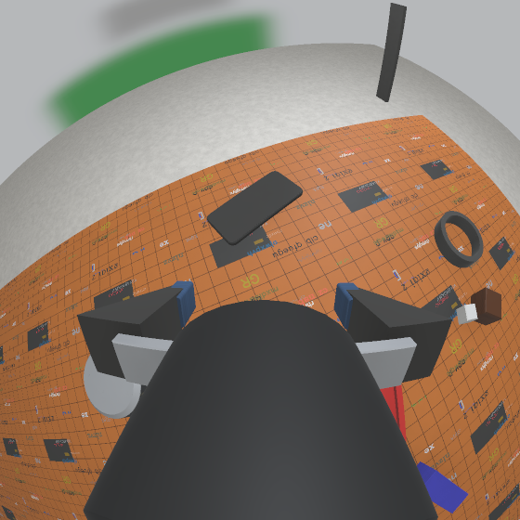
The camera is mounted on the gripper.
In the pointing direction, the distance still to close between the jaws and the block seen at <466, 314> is 87 mm.
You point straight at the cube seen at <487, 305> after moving 303 mm right and 62 mm down.
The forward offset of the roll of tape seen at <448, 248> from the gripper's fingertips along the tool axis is 155 mm.
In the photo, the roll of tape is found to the right of the gripper.
